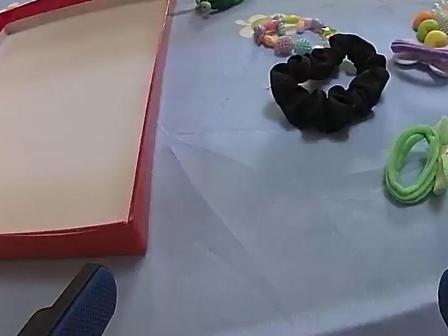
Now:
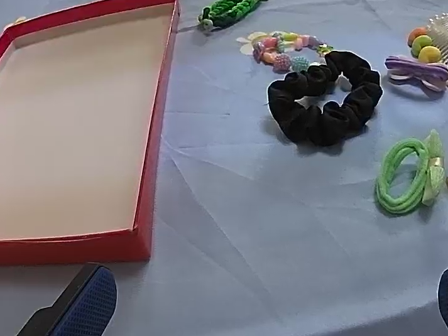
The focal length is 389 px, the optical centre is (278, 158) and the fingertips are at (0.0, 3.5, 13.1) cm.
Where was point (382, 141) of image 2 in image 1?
[390, 128]
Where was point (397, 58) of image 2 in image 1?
[403, 42]
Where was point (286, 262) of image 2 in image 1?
[291, 256]
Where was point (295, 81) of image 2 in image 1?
[299, 64]
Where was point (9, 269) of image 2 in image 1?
[0, 264]
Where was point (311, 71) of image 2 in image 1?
[315, 54]
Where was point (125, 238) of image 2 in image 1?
[120, 230]
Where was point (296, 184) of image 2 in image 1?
[300, 173]
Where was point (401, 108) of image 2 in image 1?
[409, 93]
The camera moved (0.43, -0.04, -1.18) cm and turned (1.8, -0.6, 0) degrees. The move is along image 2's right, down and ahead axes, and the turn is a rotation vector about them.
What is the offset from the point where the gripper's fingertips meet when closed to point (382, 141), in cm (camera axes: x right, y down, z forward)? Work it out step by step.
Same point in image 1: (390, 128)
Lens distortion: small
With the camera's turn undone = (390, 128) rotated by (-1.8, 0.6, 0) degrees = (394, 140)
Parallax in x = 394 − 382 = 12 px
Pixels from centre = 394 − 278 = 116 px
Depth = (focal length × move right − pixels from centre × move ahead) ÷ parallax = (389 × 0.43 − 116 × (-1.18)) ÷ 12 = (167.27 − (-136.88)) ÷ 12 = 304.15 ÷ 12 = 25.3 cm
Right of the camera ≈ 7.0 cm
Down from the camera ≈ -1.1 cm
From the fingertips = (right, down, depth) − fingertips = (7.0, -1.1, 25.3) − (0.0, 3.5, 13.1) = (7.0, -4.6, 12.2) cm
Between the fingers? no
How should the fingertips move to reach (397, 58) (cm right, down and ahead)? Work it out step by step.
Same point in image 1: (403, 42)
Lens distortion: too large to triangulate
Depth ≈ 27.5 cm
Right of the camera ≈ 8.9 cm
Down from the camera ≈ -7.5 cm
From the fingertips = (right, down, depth) − fingertips = (8.9, -7.5, 27.5) − (0.0, 3.5, 13.1) = (8.9, -11.0, 14.4) cm
Between the fingers? no
